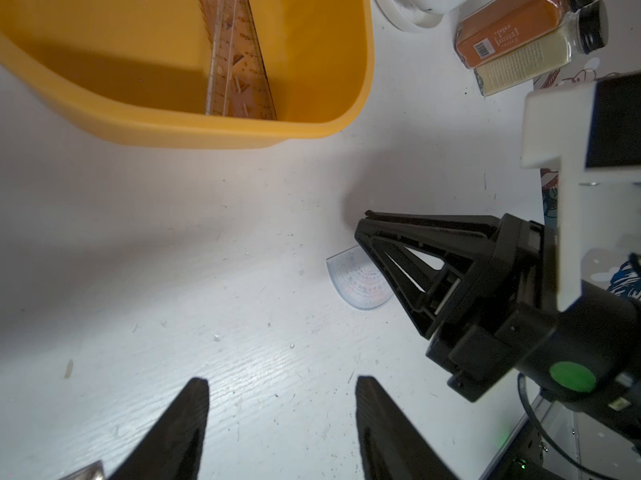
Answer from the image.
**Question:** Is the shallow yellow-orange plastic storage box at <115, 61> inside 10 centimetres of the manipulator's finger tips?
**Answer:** No

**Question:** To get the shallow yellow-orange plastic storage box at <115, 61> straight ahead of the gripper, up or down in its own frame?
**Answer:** Up

